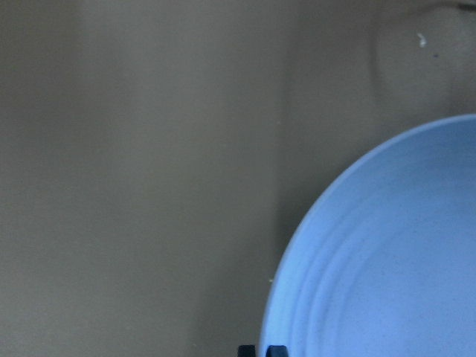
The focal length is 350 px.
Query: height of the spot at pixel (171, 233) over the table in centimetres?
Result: 0.0
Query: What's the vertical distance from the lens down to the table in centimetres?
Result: 17.6
